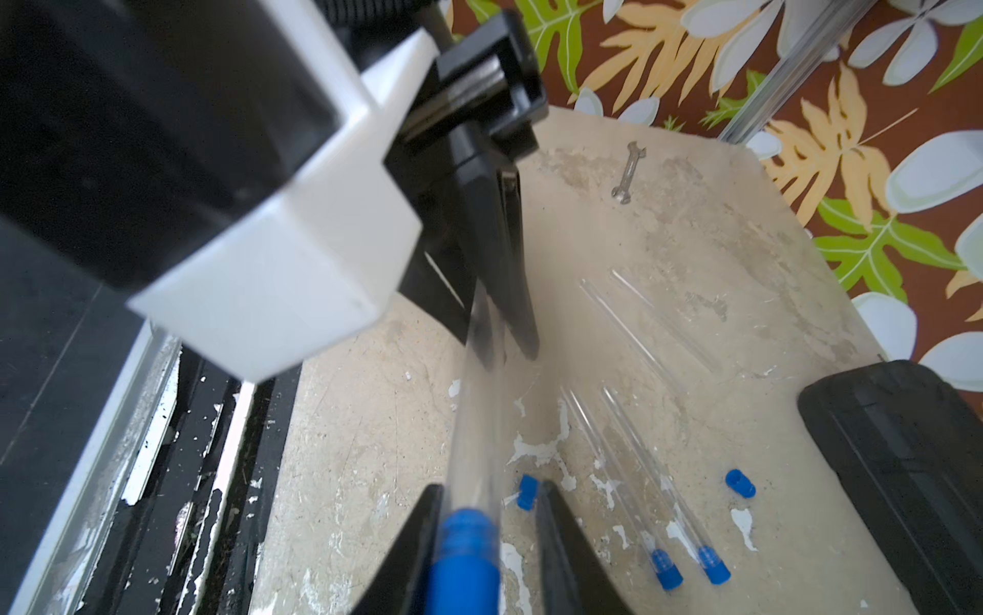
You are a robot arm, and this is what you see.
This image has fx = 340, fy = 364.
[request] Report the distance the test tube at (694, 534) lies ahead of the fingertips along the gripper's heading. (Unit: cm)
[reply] 11.6 cm
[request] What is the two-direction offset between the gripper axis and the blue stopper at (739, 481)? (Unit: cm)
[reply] right: 22.1 cm, down: 17.9 cm
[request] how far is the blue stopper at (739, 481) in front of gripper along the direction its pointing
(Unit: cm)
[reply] 14.9 cm
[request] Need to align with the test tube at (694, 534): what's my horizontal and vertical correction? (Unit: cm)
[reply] right: 16.9 cm, down: 19.8 cm
